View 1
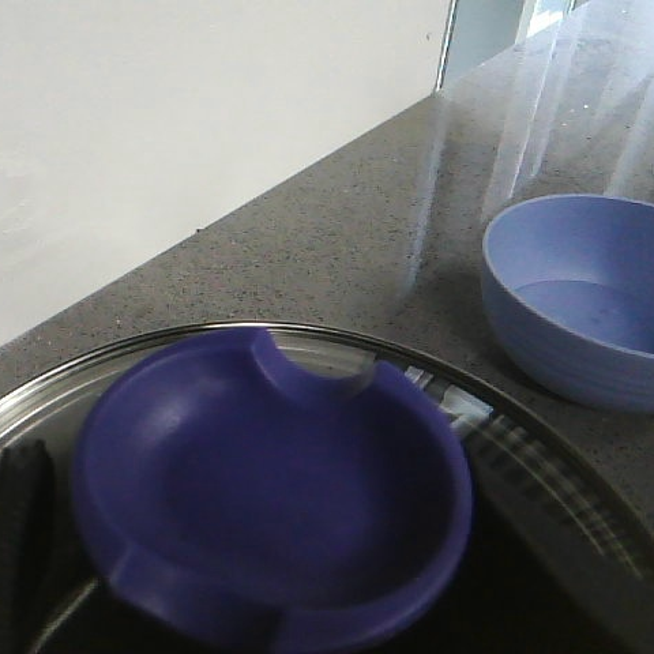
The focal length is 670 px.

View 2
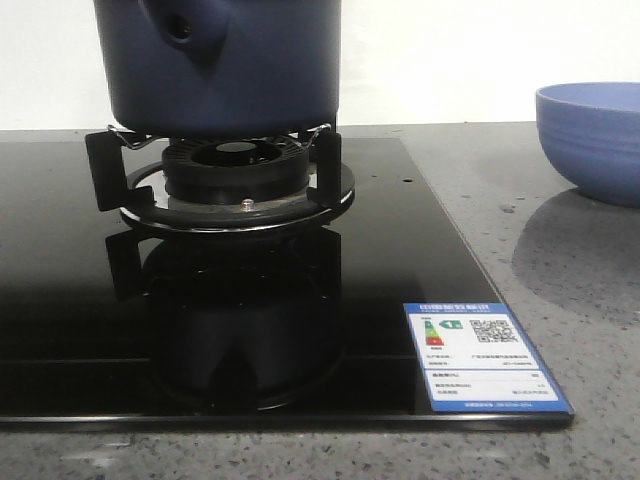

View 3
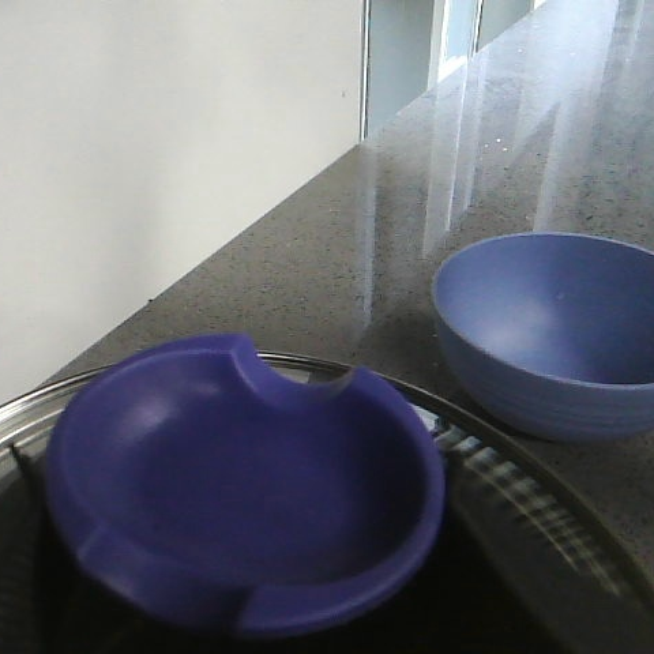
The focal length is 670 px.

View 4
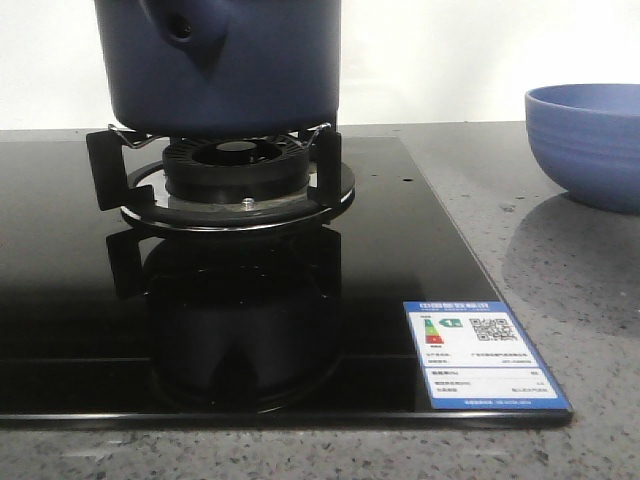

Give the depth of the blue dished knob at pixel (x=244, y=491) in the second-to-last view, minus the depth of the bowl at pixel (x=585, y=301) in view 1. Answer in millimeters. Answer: -306 millimetres
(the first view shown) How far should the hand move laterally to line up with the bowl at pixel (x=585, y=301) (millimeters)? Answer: 212 millimetres right
